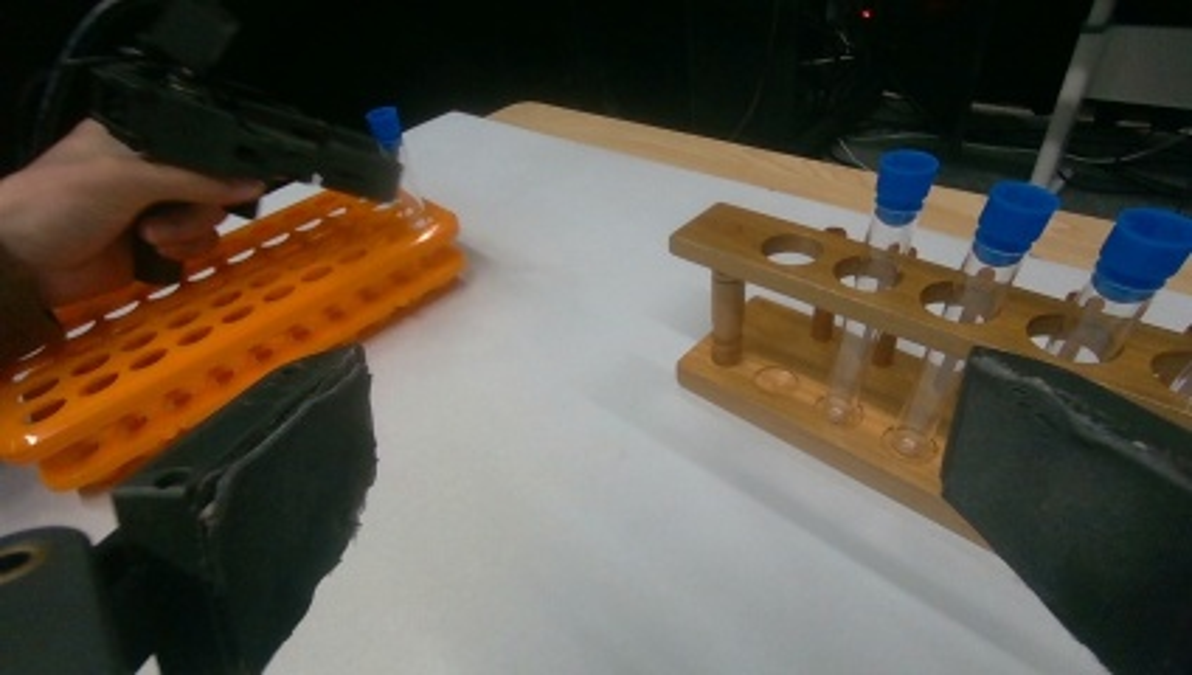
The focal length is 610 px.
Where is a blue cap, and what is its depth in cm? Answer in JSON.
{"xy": [1148, 243], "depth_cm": 14.1}
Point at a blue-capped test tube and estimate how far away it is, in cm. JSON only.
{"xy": [1019, 203], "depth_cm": 16.1}
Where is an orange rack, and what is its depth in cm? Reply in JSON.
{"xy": [321, 271], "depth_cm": 34.8}
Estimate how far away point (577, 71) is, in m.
1.60
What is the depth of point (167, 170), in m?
0.29
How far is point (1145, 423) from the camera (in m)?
0.07
